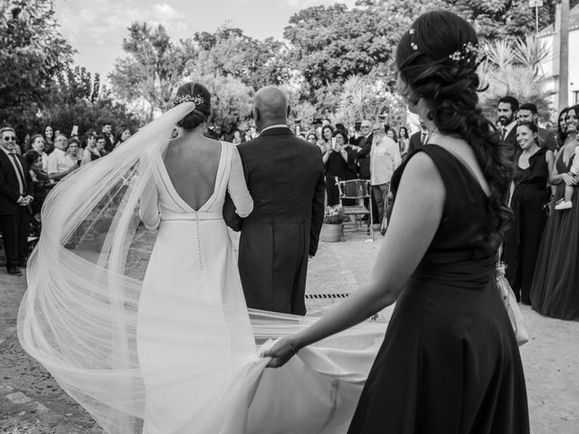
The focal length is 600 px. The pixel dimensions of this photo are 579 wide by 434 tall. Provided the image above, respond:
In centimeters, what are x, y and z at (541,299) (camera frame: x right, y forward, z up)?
(280, 664, -92)

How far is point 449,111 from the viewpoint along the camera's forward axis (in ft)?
6.07

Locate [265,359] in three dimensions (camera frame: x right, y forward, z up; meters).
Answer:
(-0.09, 2.18, -0.52)

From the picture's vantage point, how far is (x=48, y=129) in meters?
14.0

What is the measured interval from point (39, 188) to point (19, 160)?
1252 mm

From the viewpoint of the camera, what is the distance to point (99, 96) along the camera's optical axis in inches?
1430

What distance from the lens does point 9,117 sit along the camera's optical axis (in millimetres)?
14164

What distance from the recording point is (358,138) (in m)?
16.6

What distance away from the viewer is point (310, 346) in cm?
250

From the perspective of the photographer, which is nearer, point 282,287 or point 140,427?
point 140,427

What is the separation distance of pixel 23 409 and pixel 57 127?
923 inches

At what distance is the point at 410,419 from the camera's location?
5.87 ft

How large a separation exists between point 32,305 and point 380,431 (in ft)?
7.82

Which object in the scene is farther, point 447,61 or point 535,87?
point 535,87

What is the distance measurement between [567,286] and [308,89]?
4524 cm

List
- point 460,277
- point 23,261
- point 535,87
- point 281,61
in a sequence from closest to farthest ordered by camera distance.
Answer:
point 460,277 → point 23,261 → point 535,87 → point 281,61

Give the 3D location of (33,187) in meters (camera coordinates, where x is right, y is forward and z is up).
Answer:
(-4.16, 9.68, 0.48)

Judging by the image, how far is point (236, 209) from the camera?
4.24 m

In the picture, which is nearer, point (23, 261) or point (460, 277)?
point (460, 277)

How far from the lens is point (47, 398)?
442 centimetres

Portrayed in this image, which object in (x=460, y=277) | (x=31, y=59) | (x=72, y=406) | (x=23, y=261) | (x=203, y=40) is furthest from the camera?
(x=203, y=40)

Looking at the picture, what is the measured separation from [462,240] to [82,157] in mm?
12541

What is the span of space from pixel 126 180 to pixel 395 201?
7.96ft
